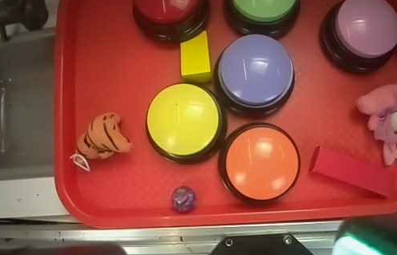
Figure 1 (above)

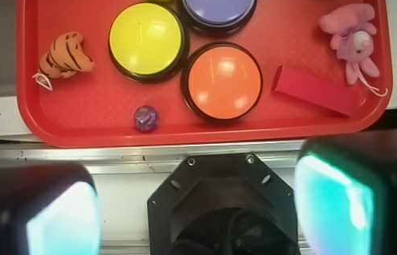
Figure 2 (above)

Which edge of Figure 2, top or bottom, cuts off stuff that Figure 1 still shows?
Top

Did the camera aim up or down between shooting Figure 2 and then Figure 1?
Up

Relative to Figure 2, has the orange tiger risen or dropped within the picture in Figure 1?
Dropped

